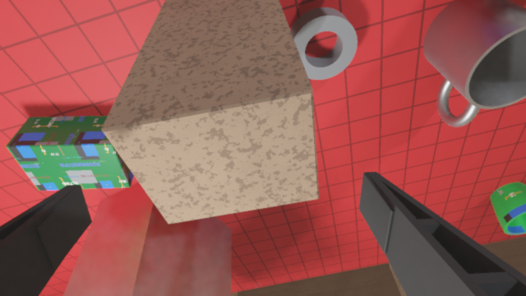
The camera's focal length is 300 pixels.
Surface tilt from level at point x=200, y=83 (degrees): 90°
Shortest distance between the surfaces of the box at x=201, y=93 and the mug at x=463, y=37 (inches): 5.3 inches
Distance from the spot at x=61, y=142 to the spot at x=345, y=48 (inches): 10.4 inches
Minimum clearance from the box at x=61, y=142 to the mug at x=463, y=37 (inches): 11.6 inches
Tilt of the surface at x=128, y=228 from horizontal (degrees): 90°
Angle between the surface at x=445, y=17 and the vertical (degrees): 1°
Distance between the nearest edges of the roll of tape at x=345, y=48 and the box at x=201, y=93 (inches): 0.4 inches
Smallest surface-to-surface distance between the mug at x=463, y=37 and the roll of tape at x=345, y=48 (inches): 2.7 inches
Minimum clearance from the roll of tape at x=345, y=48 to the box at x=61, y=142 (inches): 6.9 inches
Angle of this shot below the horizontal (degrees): 47°
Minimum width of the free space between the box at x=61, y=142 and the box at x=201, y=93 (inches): 4.0 inches
